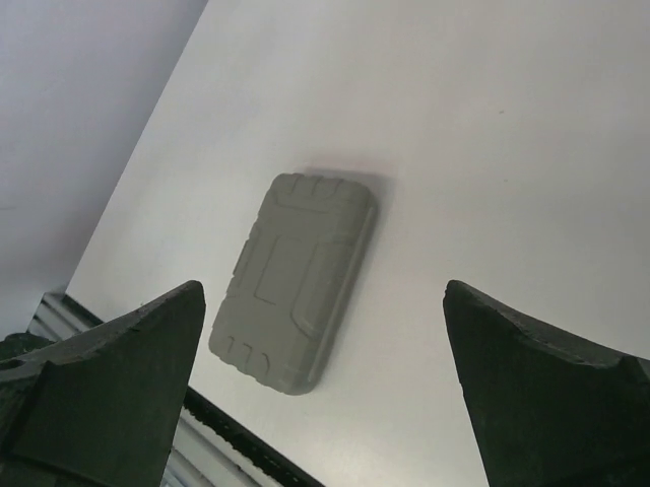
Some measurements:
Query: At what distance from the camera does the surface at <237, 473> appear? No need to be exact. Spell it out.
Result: three hundred seventy-five millimetres
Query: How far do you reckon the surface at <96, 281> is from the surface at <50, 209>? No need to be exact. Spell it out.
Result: one hundred eighty-two millimetres
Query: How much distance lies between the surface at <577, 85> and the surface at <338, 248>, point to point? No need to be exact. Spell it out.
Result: two hundred forty-two millimetres
